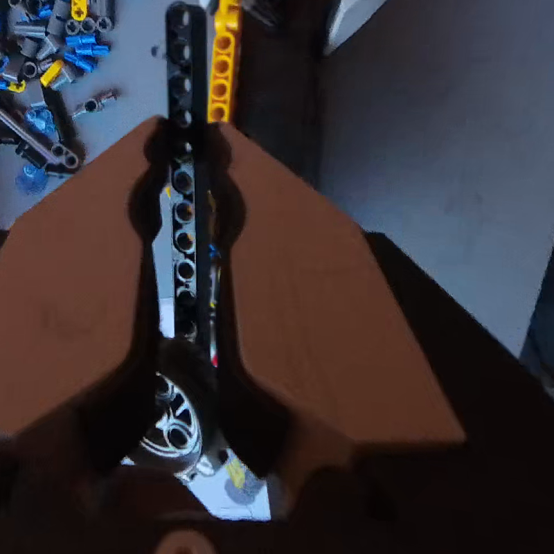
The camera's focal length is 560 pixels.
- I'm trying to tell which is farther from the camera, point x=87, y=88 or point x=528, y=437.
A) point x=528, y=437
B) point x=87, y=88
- B)
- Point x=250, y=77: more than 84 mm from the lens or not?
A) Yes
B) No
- A)
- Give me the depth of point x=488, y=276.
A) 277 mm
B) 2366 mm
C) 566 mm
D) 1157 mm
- A)
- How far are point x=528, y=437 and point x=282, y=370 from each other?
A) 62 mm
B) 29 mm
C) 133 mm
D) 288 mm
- B)
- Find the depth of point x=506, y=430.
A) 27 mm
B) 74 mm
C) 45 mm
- B)
